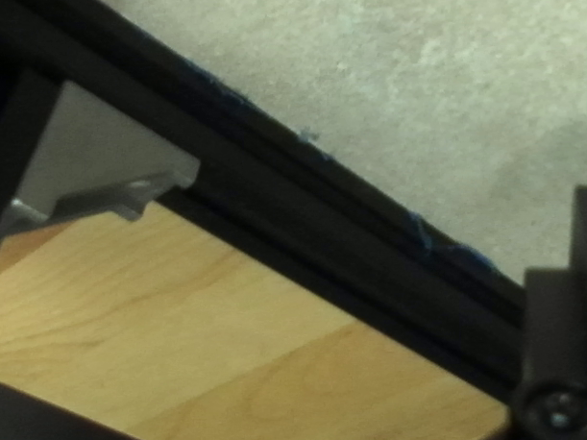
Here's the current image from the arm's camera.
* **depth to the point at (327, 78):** 20.3cm
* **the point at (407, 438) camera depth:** 32.9cm
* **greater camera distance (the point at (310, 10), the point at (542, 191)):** The point at (542, 191)
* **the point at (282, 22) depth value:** 19.3cm
